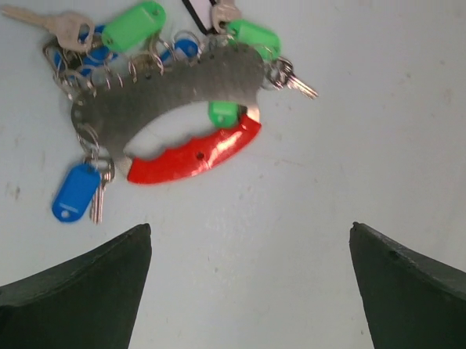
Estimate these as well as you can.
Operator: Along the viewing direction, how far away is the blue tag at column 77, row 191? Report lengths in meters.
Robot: I'd say 0.250 meters.
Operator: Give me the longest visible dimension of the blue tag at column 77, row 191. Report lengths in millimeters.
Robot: 48 millimeters or so.
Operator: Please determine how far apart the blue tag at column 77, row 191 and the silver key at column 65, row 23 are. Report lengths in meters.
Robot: The distance is about 0.115 meters.
